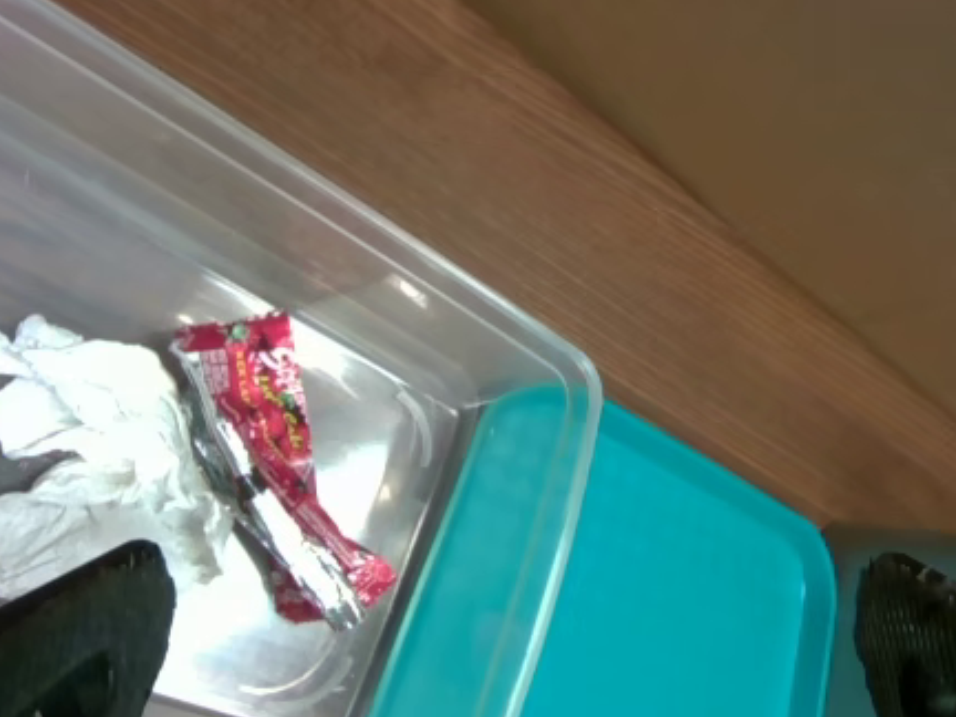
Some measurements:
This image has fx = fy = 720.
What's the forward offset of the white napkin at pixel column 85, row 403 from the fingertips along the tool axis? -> 157 millimetres
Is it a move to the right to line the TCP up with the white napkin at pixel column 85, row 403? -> no
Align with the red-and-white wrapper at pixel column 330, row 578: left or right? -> left
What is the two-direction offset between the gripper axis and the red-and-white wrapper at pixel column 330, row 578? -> 73 millimetres left; 140 millimetres down
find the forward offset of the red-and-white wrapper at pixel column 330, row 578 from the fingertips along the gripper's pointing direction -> 138 millimetres
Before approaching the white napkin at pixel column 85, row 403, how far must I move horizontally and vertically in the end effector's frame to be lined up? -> 162 millimetres left; 72 millimetres down
